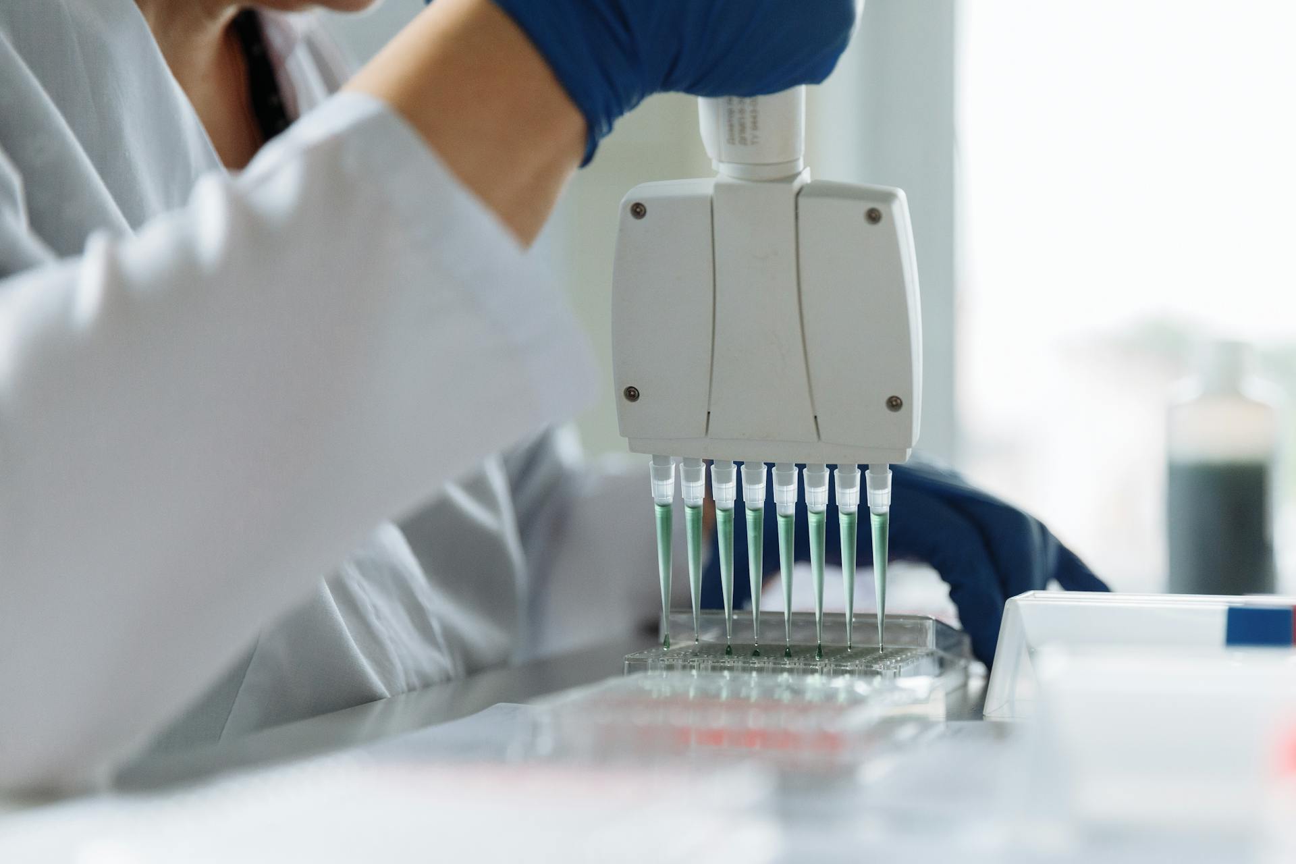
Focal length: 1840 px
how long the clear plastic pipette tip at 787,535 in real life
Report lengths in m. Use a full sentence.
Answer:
The estimate for the length of the clear plastic pipette tip at 787,535 is 0.056 meters.
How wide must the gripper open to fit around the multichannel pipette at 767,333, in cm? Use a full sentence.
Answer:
The width across the multichannel pipette at 767,333 works out to 8.1 centimeters.
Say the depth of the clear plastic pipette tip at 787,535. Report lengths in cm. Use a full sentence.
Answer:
The clear plastic pipette tip at 787,535 sits 54.0 centimeters from the camera.
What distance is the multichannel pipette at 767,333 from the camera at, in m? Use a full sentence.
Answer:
From where the picture was taken, the multichannel pipette at 767,333 is about 0.492 meters away.
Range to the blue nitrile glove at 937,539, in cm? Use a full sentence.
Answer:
From the viewpoint of this photo, the blue nitrile glove at 937,539 is 59.0 centimeters away.
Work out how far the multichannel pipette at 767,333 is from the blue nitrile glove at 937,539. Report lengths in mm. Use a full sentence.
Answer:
The vector from the multichannel pipette at 767,333 to the blue nitrile glove at 937,539 has a length of 130 millimeters.
